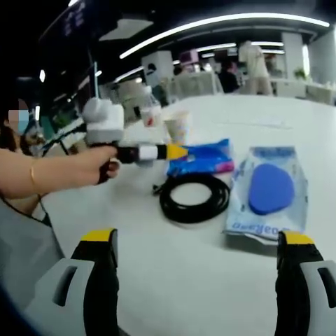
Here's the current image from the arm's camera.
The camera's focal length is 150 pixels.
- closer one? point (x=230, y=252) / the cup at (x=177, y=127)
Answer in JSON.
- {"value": "point (x=230, y=252)"}
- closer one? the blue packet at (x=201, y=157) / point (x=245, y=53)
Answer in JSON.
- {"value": "blue packet at (x=201, y=157)"}
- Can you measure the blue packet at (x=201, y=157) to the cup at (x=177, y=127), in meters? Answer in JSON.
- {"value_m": 0.114}
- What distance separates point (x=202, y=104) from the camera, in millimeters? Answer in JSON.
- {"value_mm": 779}
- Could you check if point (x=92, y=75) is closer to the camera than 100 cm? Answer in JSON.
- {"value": true}
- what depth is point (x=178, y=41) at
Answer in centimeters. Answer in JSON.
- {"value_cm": 416.0}
